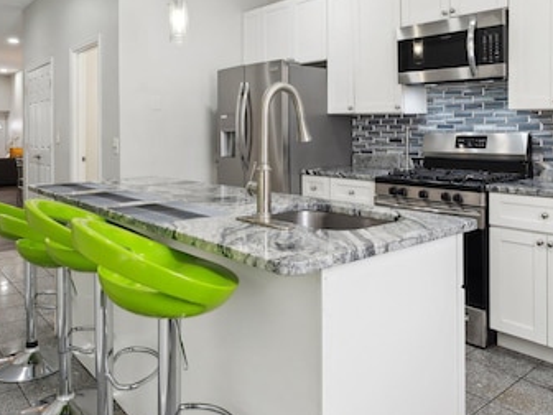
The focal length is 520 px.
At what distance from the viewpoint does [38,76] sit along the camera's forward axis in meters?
6.13

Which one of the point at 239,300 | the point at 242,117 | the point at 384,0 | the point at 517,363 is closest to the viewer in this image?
the point at 239,300

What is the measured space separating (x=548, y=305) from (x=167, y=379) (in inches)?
80.1

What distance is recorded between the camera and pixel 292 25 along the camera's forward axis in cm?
434

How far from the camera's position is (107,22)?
4.33 m

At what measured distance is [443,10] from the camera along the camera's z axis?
3.18 meters

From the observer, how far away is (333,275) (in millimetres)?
1288

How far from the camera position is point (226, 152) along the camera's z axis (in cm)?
444

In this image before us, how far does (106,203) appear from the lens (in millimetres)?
2204

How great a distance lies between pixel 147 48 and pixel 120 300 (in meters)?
3.43

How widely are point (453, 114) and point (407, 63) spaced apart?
49cm

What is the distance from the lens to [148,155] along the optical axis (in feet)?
14.6

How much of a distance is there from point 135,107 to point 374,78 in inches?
77.7

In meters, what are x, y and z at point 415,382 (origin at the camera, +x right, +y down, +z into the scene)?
(0.40, 0.50, 1.55)

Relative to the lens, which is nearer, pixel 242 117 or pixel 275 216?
pixel 275 216

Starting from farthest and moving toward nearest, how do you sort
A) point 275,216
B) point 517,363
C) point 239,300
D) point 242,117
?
point 242,117 → point 517,363 → point 275,216 → point 239,300

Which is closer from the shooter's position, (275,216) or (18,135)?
(275,216)

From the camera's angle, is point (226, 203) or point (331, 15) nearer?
point (226, 203)

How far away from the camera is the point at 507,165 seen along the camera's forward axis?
127 inches

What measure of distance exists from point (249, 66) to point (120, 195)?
2052 mm

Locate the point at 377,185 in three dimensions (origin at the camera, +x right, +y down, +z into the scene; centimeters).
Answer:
(65, -15, 334)

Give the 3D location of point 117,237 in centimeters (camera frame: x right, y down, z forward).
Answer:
(-45, 8, 152)

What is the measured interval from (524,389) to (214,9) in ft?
12.8
